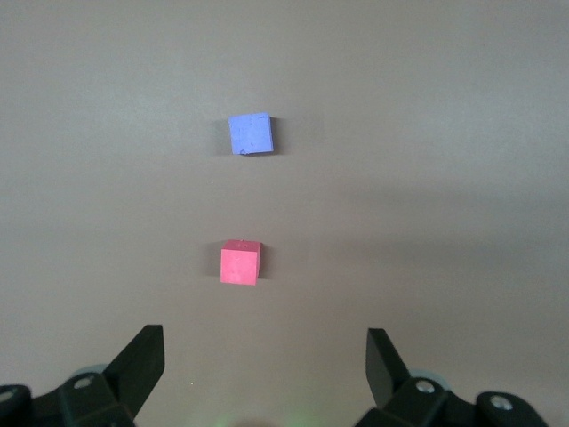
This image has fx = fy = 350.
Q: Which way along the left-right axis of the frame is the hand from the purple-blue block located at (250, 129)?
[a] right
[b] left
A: a
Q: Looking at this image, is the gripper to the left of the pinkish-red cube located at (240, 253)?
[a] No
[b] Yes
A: a
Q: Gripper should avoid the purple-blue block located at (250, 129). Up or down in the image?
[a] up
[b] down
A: b
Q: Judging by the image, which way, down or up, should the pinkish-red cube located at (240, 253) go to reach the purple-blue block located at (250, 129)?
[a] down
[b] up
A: b
